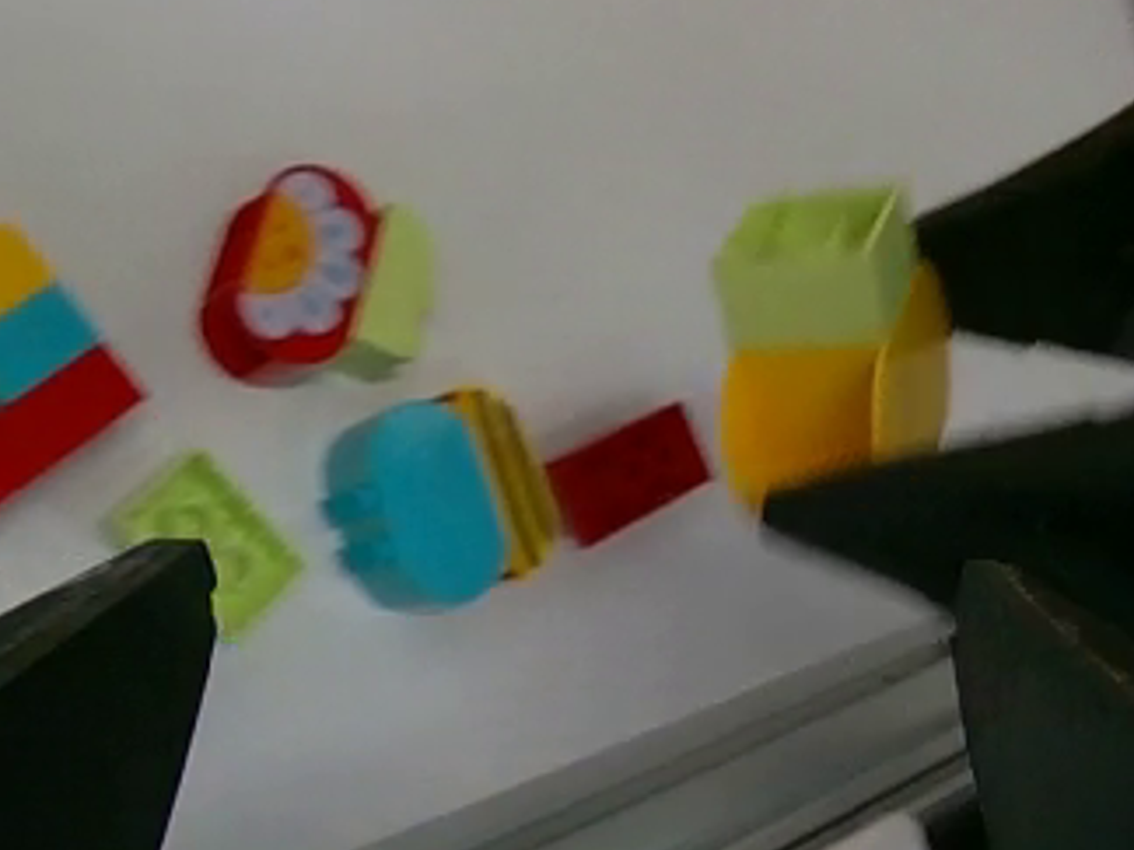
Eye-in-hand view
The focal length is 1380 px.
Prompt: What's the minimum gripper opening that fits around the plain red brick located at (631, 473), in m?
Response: The real-world width of the plain red brick located at (631, 473) is close to 0.032 m.

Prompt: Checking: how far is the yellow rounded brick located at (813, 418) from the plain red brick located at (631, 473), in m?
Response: The distance separating the yellow rounded brick located at (813, 418) and the plain red brick located at (631, 473) is roughly 0.209 m.

